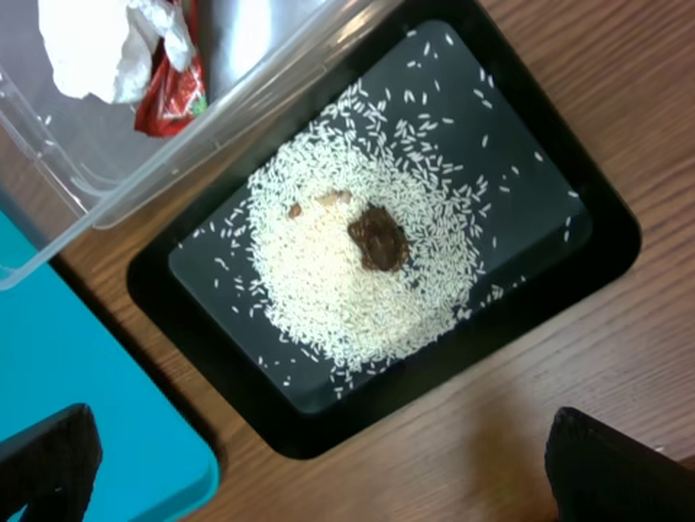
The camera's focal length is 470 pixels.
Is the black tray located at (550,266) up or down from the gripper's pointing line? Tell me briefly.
Move the gripper down.
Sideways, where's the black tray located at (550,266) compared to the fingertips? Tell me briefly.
5.8 inches right.
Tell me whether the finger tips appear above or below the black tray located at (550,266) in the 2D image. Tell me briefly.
In the 2D image, the finger tips are below the black tray located at (550,266).
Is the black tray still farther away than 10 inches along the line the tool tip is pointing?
no
